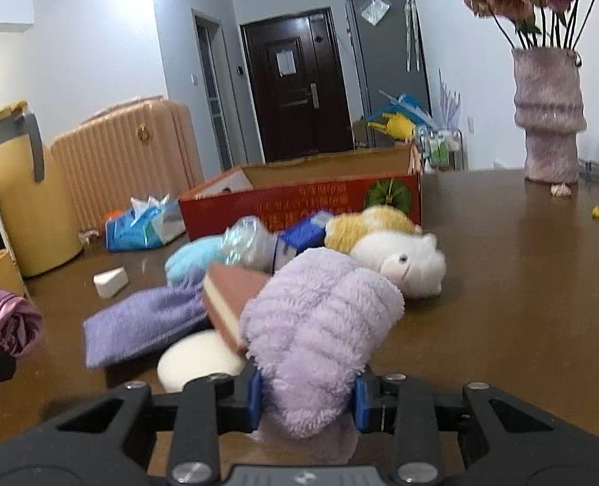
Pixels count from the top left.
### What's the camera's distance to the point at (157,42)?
About 251.2 cm

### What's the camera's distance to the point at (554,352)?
About 20.7 cm

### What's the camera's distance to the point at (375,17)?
About 264.4 cm

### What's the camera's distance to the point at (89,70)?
About 263.6 cm

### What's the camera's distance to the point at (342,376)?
About 10.8 cm

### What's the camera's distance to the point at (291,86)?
About 456.9 cm

